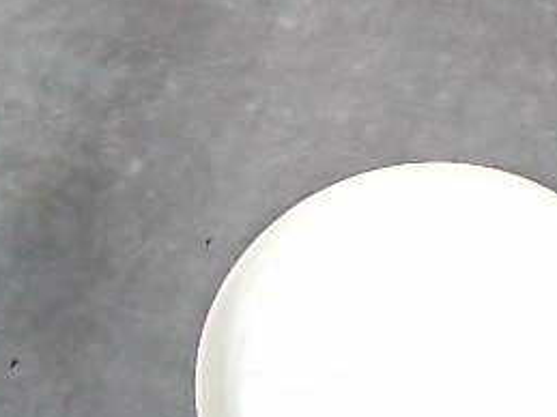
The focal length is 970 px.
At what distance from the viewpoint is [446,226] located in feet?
1.562

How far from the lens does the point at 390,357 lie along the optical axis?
44.9 cm

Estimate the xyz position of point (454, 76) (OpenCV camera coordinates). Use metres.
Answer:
(0.100, -0.075, 0.550)

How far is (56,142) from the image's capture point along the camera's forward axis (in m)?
0.602

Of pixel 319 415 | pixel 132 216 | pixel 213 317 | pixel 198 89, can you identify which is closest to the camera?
pixel 319 415

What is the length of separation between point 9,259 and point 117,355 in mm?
103

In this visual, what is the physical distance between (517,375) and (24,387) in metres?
0.249

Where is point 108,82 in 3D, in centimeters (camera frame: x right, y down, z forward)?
(-10.8, -8.0, 62.3)

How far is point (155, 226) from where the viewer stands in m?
0.541

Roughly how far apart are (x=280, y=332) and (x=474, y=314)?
0.093 metres

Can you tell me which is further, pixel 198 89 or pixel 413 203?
pixel 198 89

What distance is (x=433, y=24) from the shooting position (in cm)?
57.6

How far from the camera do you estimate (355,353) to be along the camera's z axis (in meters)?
0.454

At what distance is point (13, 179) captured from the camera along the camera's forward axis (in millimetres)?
593

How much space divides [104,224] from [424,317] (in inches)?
7.79

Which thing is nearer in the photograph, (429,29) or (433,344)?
(433,344)

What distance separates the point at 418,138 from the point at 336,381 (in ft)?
0.502

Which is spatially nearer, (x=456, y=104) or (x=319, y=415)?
(x=319, y=415)

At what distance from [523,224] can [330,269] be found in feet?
0.315

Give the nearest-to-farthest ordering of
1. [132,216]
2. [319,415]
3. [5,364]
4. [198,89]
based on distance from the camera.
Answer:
[319,415] → [5,364] → [132,216] → [198,89]

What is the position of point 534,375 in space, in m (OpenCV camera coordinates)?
(0.114, 0.074, 0.427)

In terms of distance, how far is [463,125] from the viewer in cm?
52.7

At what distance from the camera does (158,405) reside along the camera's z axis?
0.474 metres
